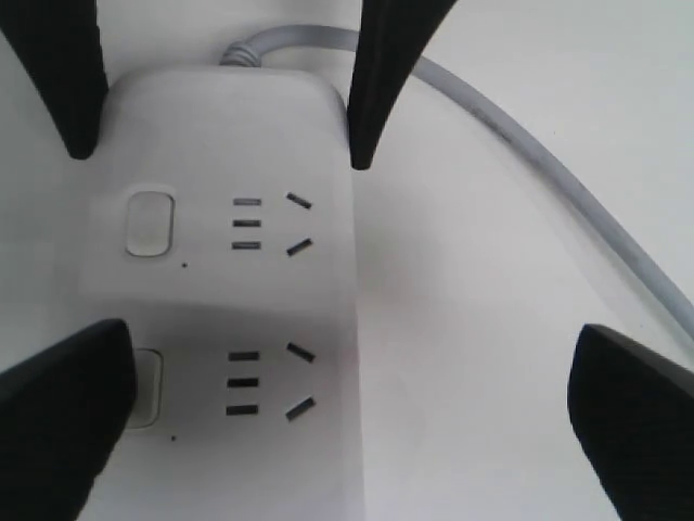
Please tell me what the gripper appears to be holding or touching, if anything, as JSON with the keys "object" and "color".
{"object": "power strip", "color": "white"}
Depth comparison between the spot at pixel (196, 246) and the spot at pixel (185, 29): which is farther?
The spot at pixel (185, 29).
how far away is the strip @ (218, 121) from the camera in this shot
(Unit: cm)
Around 15.8 centimetres.
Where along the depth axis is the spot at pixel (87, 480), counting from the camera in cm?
Around 10.3 centimetres.
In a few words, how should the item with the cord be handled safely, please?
Keep it dry; don't pull the cord
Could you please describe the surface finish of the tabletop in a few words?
Plain, smooth and pale
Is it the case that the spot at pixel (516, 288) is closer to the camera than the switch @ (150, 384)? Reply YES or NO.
NO.
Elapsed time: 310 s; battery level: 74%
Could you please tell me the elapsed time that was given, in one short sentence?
The elapsed time is 310 s.
